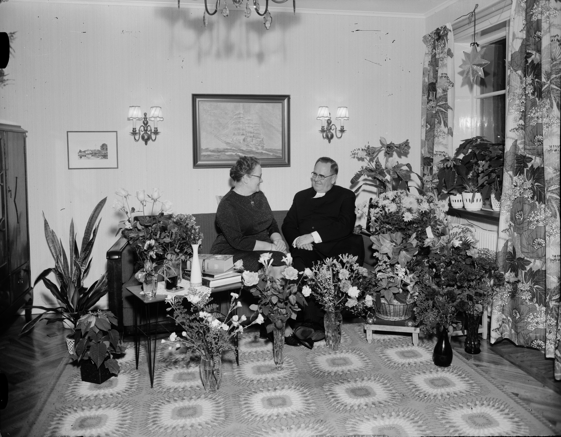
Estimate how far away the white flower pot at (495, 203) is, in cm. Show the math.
Edge pixels: (494, 193), (496, 211)
Physical size: about 15.0 cm
Apparent size = sqrt((496 - 494)^2 + (211 - 193)^2) = 18 px
Focal length: about 490 px
Depth = focal length * physical size / apparent size = 490 * 15.0 / 18 = 408.3 cm
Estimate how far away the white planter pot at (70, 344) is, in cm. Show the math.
Edge pixels: (69, 333), (71, 355)
Physical size: about 14.8 cm
Apparent size = sqrt((71 - 69)^2 + (355 - 333)^2) = 22 px
Depth = focal length * physical size / apparent size = 490 * 14.8 / 22 = 329.6 cm
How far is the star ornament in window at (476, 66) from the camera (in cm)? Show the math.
Edge pixels: (474, 44), (463, 80)
Physical size: about 31.9 cm
Apparent size = sqrt((474 - 463)^2 + (80 - 44)^2) = 38 px
Depth = focal length * physical size / apparent size = 490 * 31.9 / 38 = 411.3 cm
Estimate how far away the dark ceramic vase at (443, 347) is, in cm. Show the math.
Edge pixels: (443, 327), (443, 367)
Physical size: about 25.5 cm
Apparent size = 367 - 327 = 40 px
Depth = focal length * physical size / apparent size = 490 * 25.5 / 40 = 312.4 cm
